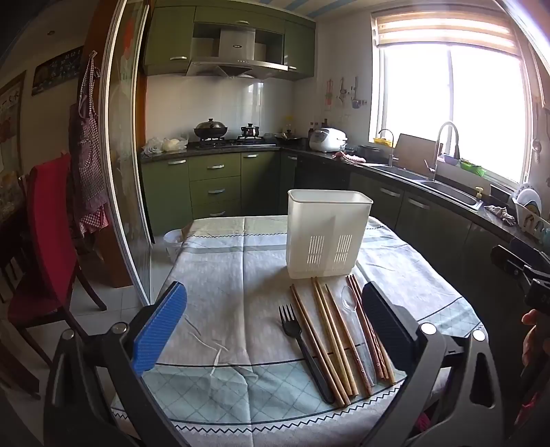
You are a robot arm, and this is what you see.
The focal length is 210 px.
If you measured from the camera, would the spot at x=349, y=105 or the spot at x=203, y=60 be closer? -> The spot at x=203, y=60.
If you measured from the camera, would the spot at x=185, y=147 or the spot at x=177, y=257 be closer? -> The spot at x=177, y=257.
If you measured from the camera, would the spot at x=202, y=191 or the spot at x=264, y=79 be closer? -> The spot at x=202, y=191.
Tell me how far it is between the spot at x=349, y=105 and the spot at x=264, y=79. Report lengths in metres. -> 1.05m.
0.9m — is the spot at x=387, y=119 closer than that to the camera? -> No.
So how far is the spot at x=202, y=191 from the spot at x=203, y=60? Report lengths in metres. -> 1.20m.
